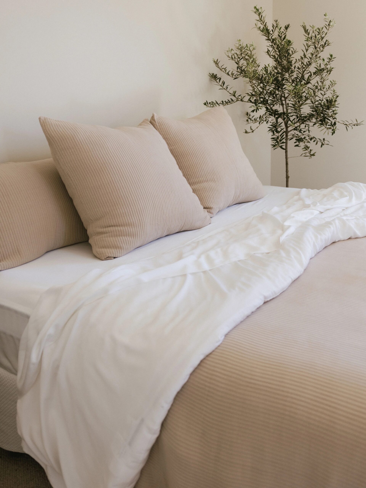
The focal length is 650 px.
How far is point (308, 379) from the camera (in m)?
2.023
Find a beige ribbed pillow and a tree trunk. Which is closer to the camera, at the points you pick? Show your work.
Beige ribbed pillow: pixel (123, 184), depth ≈ 263.0 cm
Tree trunk: pixel (286, 153), depth ≈ 407.1 cm
Comparison: 263.0 < 407.1
Closer to the camera: beige ribbed pillow
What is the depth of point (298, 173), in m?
4.511
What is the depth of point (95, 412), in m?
2.152
